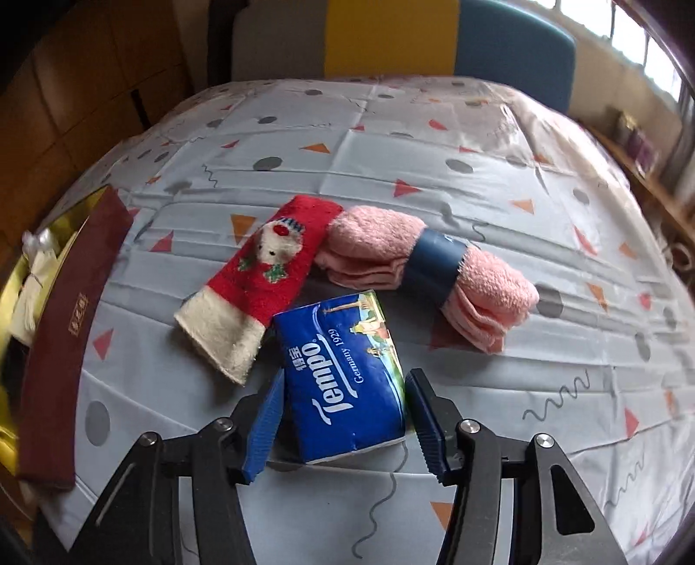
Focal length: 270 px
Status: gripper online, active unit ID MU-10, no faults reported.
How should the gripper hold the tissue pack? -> Grip it gently by its two sides so the soft pack isn't crushed.
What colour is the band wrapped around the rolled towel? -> Dark blue
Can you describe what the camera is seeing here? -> A two-jawed gripper is at a blue tissue pack above a surface covered with a pale, patterned sheet. Behind the pack lie a red and cream festive sock and a rolled pink towel with a band around it. An open dark red box sits at the left, and a panel in grey, yellow and blue stands at the far end.
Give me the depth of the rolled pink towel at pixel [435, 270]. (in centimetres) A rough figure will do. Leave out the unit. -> 13
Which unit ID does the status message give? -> MU-10
